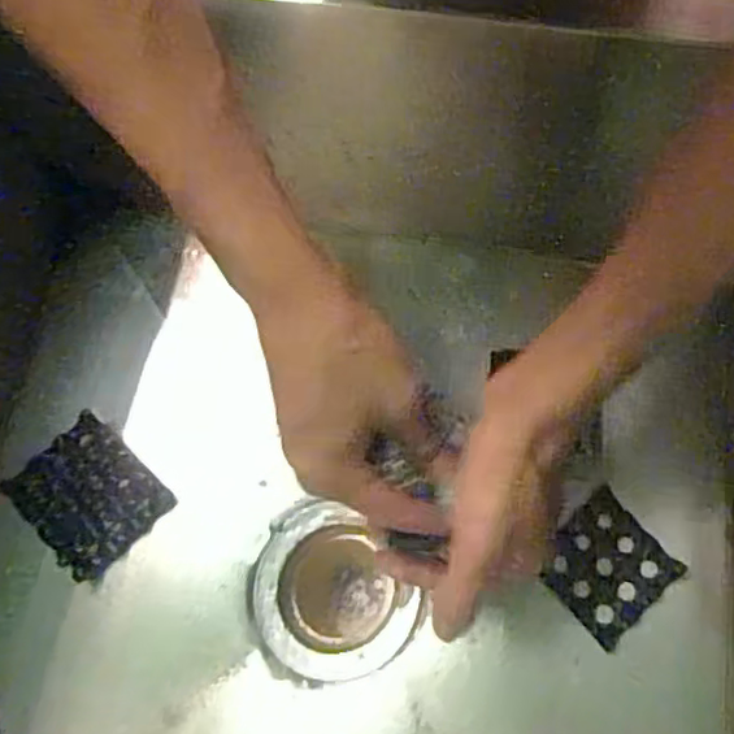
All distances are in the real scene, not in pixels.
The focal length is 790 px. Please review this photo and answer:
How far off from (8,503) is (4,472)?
0.064 ft

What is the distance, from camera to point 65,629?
542 mm

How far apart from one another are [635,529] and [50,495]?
1.249ft

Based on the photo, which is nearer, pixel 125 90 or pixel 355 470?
pixel 125 90

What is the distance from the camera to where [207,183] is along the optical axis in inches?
13.73

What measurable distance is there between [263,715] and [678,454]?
1.050ft

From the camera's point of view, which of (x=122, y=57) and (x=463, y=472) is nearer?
(x=122, y=57)

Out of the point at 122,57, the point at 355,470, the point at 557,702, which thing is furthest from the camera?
the point at 557,702

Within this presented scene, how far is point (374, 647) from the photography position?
1.699 feet

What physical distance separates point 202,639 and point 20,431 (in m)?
0.176

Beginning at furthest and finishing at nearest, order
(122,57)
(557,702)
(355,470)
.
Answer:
1. (557,702)
2. (355,470)
3. (122,57)

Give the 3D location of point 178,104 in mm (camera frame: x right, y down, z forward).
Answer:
(-81, -115, 345)

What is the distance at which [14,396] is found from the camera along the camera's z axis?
543mm

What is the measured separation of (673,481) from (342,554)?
0.248m

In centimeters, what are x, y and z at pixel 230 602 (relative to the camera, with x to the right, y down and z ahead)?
(-8.4, 14.8, 54.3)

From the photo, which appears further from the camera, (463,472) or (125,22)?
(463,472)

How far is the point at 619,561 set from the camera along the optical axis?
51.0 centimetres

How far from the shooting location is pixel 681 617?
0.507 m

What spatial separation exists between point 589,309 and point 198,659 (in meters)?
0.331

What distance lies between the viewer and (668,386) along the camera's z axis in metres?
0.551

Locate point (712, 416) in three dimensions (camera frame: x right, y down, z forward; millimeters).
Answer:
(243, 34, 532)

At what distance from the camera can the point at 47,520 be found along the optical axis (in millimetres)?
545

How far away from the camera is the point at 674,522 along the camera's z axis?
0.526 m
